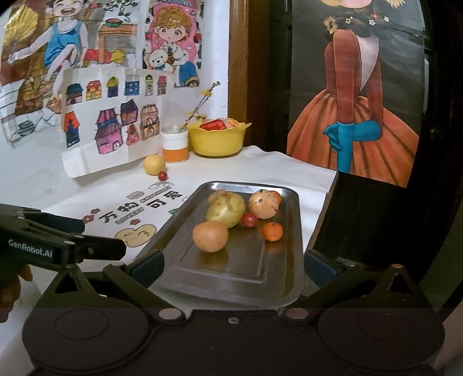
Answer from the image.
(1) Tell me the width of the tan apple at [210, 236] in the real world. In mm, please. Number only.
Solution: 48
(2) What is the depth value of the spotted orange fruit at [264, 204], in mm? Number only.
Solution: 347
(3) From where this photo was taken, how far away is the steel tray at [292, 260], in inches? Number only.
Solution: 10.2
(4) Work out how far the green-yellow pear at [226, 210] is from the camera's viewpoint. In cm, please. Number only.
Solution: 31.8
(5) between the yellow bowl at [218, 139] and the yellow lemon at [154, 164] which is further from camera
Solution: yellow bowl
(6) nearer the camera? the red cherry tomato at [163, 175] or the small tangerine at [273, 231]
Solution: small tangerine
